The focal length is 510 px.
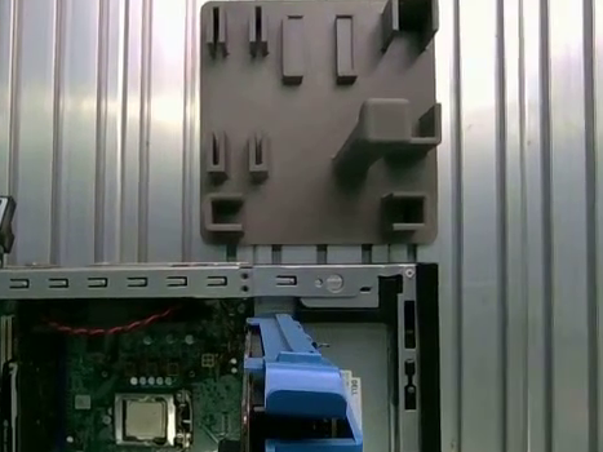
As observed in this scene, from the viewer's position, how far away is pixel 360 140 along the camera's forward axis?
0.32m

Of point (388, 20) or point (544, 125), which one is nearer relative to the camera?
point (388, 20)

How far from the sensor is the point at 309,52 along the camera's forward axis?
0.46m

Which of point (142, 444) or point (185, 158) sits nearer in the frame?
point (142, 444)

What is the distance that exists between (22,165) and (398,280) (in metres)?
0.35

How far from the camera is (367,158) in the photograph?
1.236 feet

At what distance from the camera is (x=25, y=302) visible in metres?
0.35

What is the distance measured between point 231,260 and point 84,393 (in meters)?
0.17

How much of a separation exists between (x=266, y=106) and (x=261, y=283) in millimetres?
223

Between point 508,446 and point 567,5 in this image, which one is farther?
point 567,5

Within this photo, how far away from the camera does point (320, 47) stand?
46.0 cm

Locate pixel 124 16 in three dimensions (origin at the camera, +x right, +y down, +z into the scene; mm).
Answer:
(-161, -191, 460)

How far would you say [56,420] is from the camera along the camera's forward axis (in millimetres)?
396

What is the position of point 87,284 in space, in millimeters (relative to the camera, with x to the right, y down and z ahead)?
(-118, 32, 271)

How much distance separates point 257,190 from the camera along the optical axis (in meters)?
0.45

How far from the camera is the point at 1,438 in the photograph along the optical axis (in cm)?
34.2

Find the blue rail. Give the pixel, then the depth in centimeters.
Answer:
(292, 413), 10.6 centimeters
